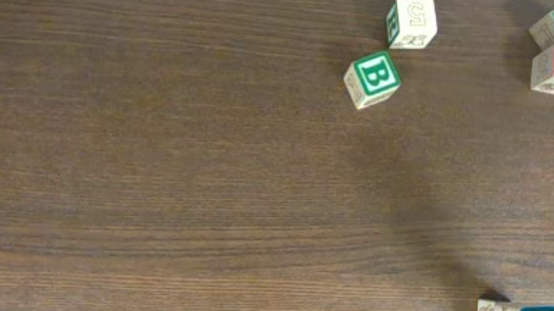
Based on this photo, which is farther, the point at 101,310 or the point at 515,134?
the point at 515,134

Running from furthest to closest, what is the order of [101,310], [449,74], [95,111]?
[449,74] → [95,111] → [101,310]

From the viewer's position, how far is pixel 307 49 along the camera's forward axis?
0.388 meters

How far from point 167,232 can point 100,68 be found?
0.457 feet

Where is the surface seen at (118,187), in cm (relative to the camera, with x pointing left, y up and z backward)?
(11.8, -2.5, -35.1)

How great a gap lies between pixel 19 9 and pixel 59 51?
0.156 feet

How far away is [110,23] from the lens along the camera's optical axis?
1.249 ft

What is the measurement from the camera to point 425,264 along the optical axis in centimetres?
35.4

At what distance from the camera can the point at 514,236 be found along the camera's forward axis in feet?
1.194

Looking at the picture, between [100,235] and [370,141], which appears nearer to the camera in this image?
[100,235]

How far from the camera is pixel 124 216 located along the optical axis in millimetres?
347

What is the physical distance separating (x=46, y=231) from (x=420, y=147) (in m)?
0.292

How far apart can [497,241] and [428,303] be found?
3.00 inches

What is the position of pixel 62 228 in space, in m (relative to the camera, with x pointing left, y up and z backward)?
(0.156, -0.053, -0.342)

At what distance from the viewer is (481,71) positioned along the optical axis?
0.395m

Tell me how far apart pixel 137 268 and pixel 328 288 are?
0.464 ft

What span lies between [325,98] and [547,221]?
206 millimetres

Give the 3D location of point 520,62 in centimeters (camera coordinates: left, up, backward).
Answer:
(-21.0, 8.0, -40.0)

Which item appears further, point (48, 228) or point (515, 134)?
point (515, 134)

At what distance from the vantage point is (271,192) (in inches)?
14.12

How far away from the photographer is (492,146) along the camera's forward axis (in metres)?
0.380

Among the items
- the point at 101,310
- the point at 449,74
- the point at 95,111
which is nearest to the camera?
the point at 101,310

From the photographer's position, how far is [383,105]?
38.1cm
